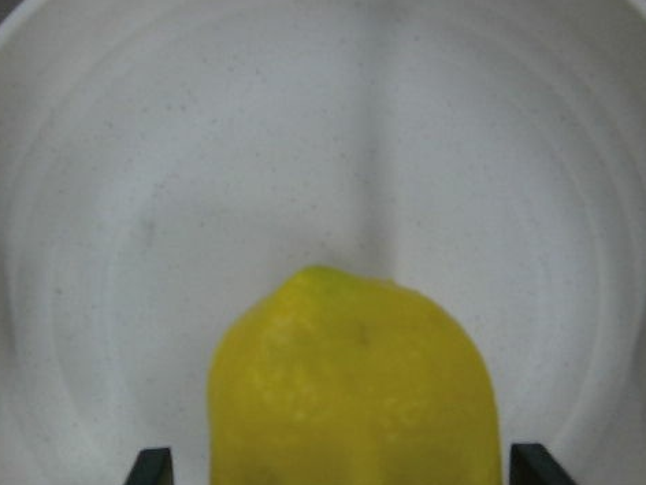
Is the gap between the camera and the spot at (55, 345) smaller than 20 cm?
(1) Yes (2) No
1
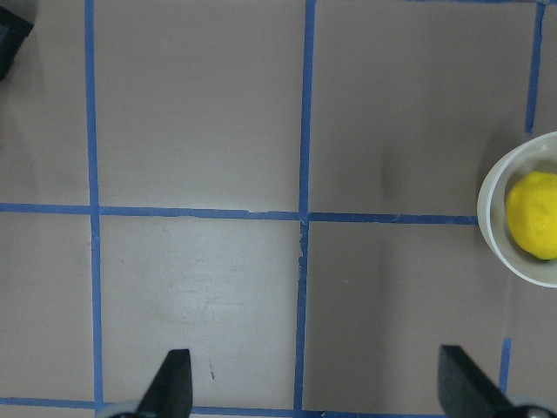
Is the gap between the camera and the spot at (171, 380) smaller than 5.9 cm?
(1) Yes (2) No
2
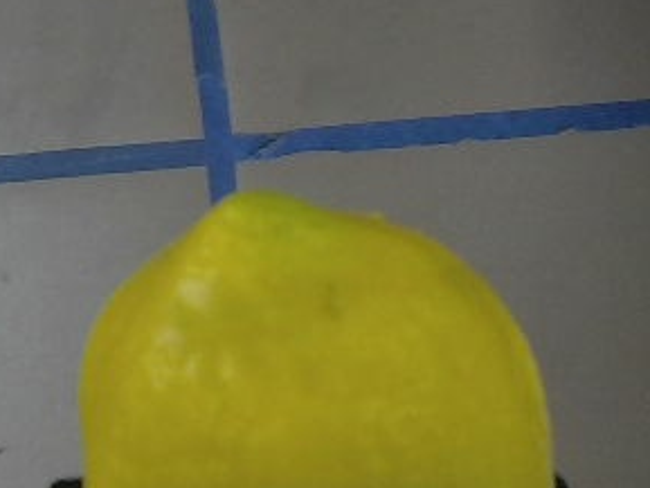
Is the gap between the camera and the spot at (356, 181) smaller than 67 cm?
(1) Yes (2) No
1
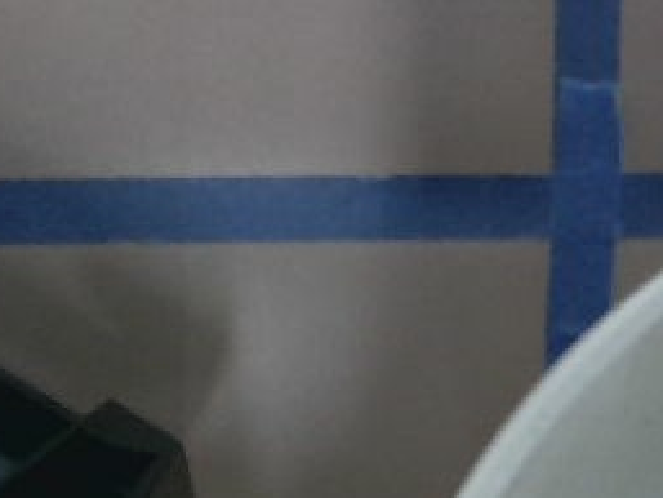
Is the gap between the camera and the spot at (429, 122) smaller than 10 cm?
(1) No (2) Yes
1
